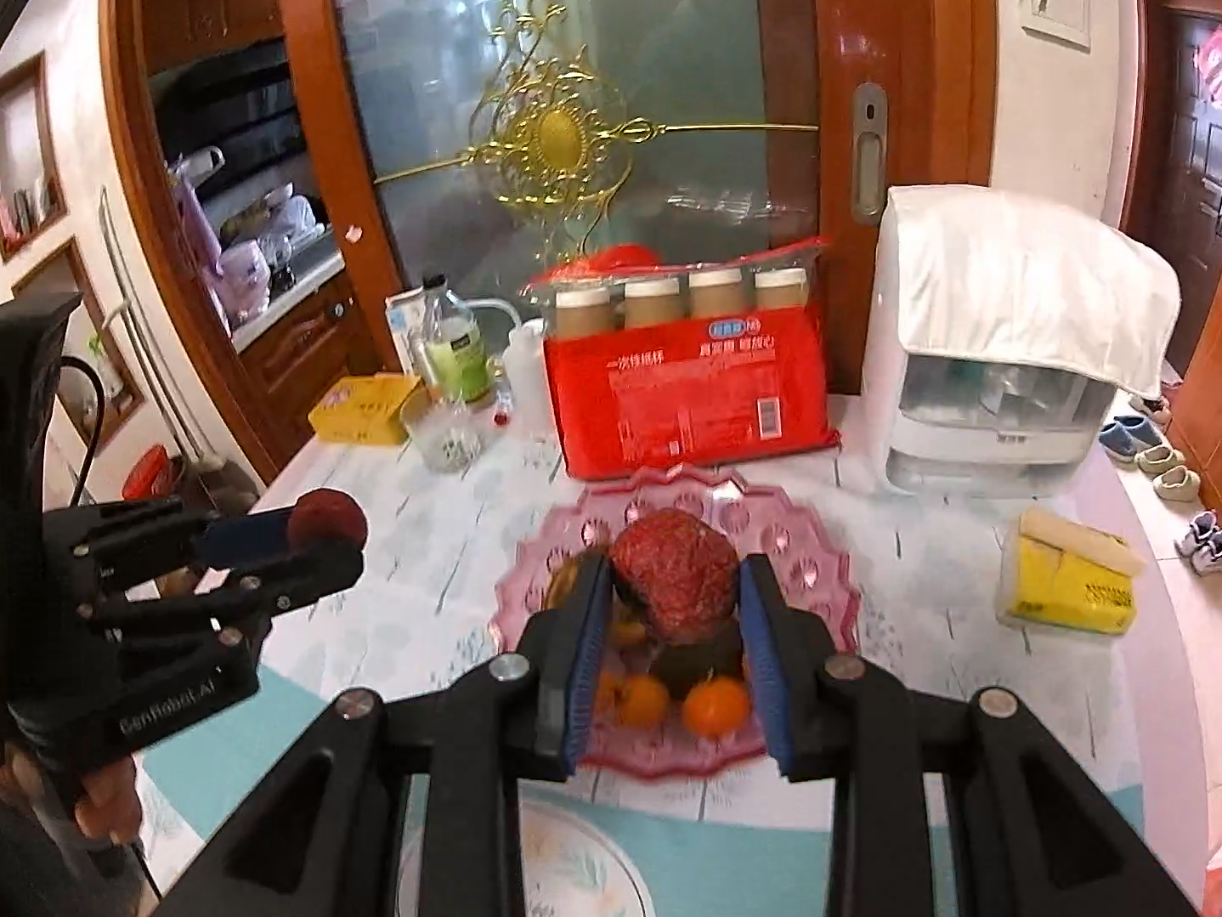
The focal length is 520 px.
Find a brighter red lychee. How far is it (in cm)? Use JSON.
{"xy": [675, 576], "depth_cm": 11.2}
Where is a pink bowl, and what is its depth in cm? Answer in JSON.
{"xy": [809, 571], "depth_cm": 39.9}
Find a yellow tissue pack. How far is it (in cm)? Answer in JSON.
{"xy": [1067, 574], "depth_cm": 33.7}
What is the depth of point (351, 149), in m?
0.551
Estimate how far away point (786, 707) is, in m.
0.072
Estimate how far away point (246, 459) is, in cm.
115.9
